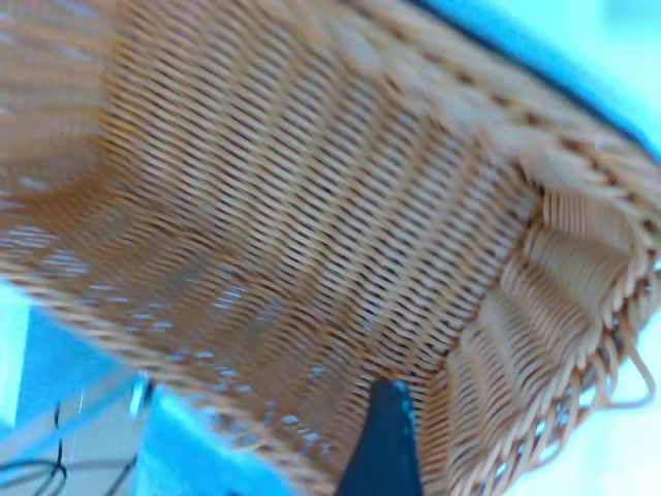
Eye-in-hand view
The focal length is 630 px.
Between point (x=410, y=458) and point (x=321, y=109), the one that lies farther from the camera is point (x=321, y=109).
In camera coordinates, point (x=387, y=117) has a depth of 32.9 cm.
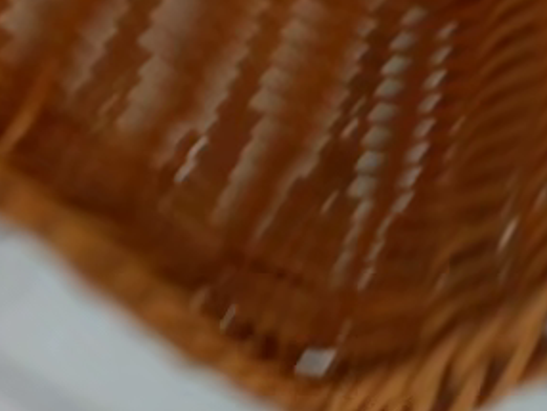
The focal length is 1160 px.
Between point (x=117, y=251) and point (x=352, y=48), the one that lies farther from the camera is point (x=352, y=48).
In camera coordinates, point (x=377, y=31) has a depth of 24.5 cm.
